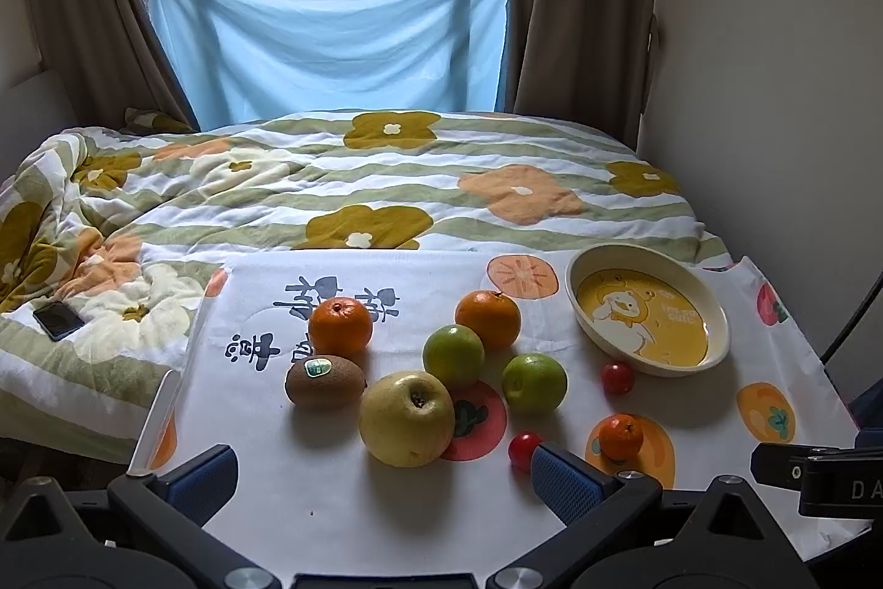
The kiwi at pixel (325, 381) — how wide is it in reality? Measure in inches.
1.7 in
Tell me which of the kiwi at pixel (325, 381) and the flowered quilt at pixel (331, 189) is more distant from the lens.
the flowered quilt
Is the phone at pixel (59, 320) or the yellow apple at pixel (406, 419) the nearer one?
the yellow apple
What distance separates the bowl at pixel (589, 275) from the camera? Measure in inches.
19.1 in
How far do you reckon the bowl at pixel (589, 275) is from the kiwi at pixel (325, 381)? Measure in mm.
327 mm
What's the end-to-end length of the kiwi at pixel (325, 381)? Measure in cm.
6.6 cm
